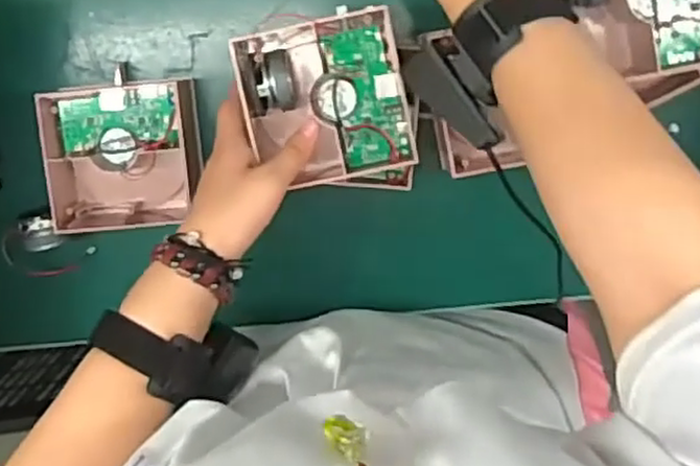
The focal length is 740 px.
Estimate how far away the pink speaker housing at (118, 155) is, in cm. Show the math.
Endpoints: (41, 155), (202, 155)
True span ≈ 11.8 cm
Span in pixels = 202 − 41 = 161 px
Distance from the camera = focal length × true span ÷ span in pixels = 740 × 11.8 ÷ 161 = 54.2 cm
